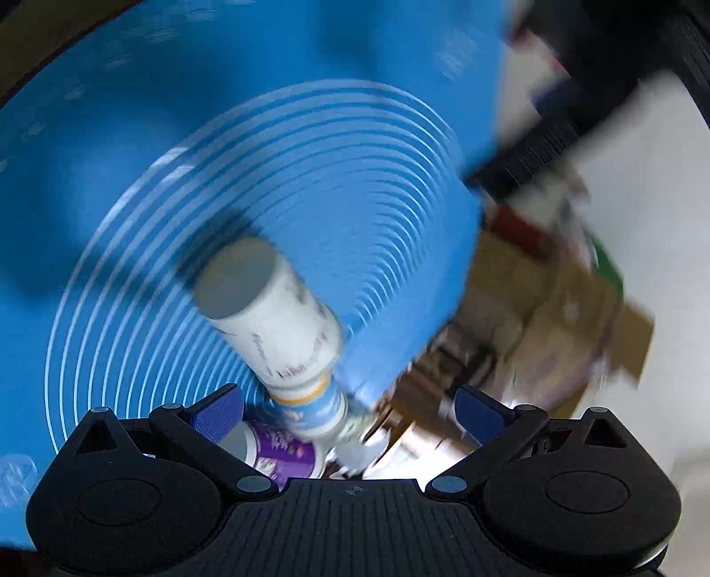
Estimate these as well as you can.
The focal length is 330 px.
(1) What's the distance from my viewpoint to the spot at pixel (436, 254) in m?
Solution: 0.440m
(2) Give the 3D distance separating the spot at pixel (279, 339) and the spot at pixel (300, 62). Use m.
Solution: 0.144m
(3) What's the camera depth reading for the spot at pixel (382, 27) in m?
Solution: 0.146m
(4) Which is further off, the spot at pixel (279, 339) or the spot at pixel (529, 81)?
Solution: the spot at pixel (529, 81)
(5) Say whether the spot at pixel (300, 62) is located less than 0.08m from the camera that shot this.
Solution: no
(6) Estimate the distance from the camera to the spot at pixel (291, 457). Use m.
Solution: 0.284m
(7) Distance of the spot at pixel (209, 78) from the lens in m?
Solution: 0.106m
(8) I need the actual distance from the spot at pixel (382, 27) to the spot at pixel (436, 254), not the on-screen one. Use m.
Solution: 0.323m
